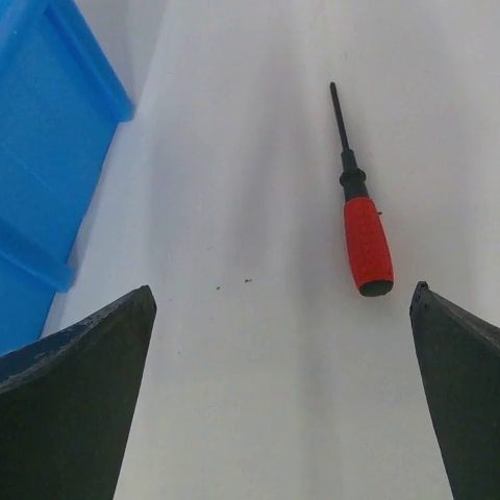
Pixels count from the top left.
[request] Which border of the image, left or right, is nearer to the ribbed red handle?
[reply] right
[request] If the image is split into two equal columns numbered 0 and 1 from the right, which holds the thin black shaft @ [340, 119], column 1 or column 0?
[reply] column 0
